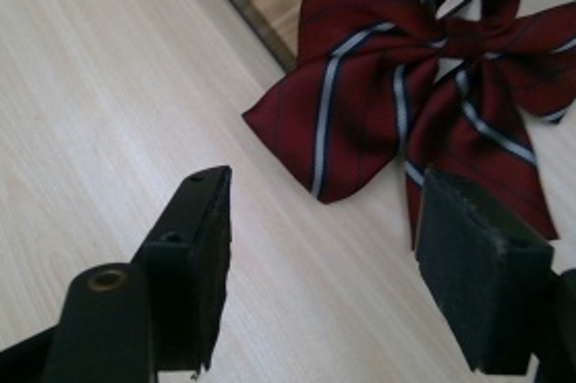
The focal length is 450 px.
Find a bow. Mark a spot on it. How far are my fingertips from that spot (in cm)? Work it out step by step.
Where the fingertips would meet: pixel (316, 193), depth ≈ 11.2 cm
Bow: pixel (363, 106), depth ≈ 19.4 cm
Forward = object depth - fingertip depth = 19.4 - 11.2 = 8.2 cm
Right of the fingertips ≈ 2.7 cm
Down from the fingertips ≈ -3.3 cm
Total distance = √(forward² + right² + down²) = √(8.2² + 2.7² + (-3.3)²) = 9.2 cm
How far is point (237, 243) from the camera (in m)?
0.23
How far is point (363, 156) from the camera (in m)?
0.21
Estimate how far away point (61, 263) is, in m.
0.24
